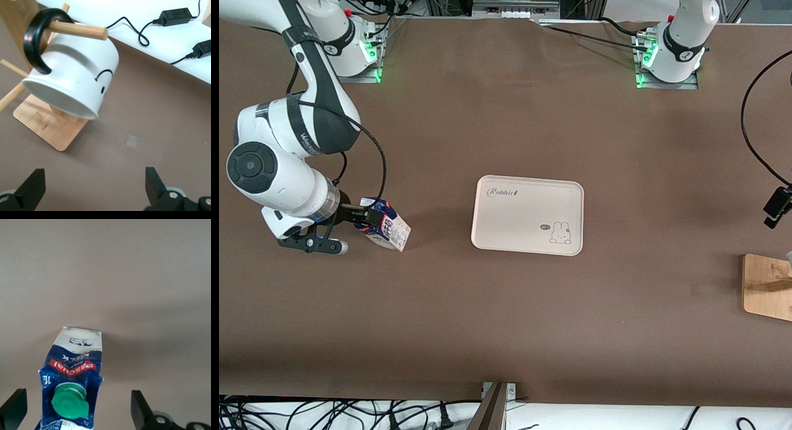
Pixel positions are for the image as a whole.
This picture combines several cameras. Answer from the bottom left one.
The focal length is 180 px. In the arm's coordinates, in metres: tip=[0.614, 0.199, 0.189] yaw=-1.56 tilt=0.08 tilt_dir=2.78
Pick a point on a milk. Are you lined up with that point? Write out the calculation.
Milk: at (70, 375)
Where the gripper would land: (80, 394)
Offset right in the picture: about -0.012 m
Offset up in the picture: about 0.010 m
Picture right, in the arm's axes = (cos(yaw), sin(yaw)) = (cos(-1.56), sin(-1.56)) = (0.011, -1.000)
Picture up, in the arm's axes = (-sin(yaw), cos(yaw)) = (1.000, 0.011)
Move = offset right * picture right + offset up * picture up = -0.012 * (0.011, -1.000) + 0.010 * (1.000, 0.011) = (0.010, 0.012) m
Target = tip + move = (0.614, 0.199) + (0.010, 0.012) = (0.624, 0.211) m
Distance to move = sqrt(0.010^2 + 0.012^2) = 0.016 m
Lined up (within 0.02 m)? 0.016 < 0.02, so yes
